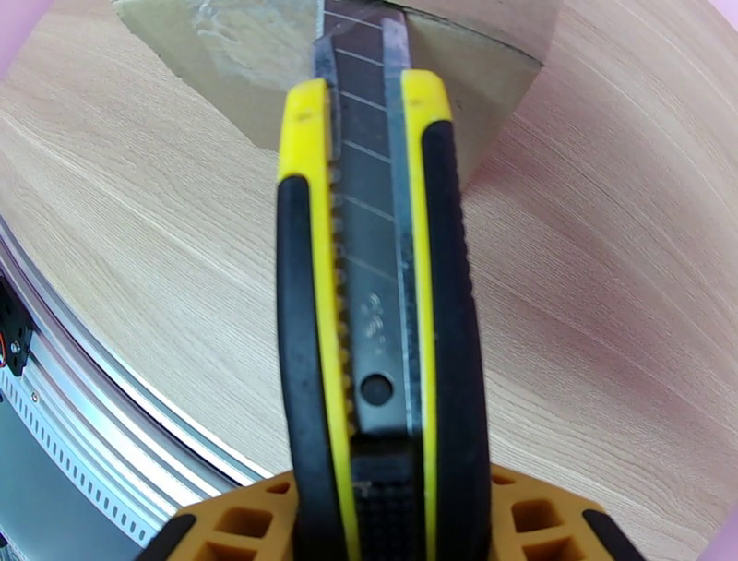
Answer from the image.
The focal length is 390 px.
Who is nearer to the camera, point column 179, row 364 or the utility knife located at column 378, row 304? -> the utility knife located at column 378, row 304
Which is farther out, point column 363, row 325 or point column 679, row 332? -> point column 679, row 332
Judging from the image, how far is the utility knife located at column 378, row 304 from point column 372, row 88? -> ~4.2 centimeters
Is point column 89, row 438 less than 10 centimeters away from where the picture was taken? Reply YES or NO. -> NO
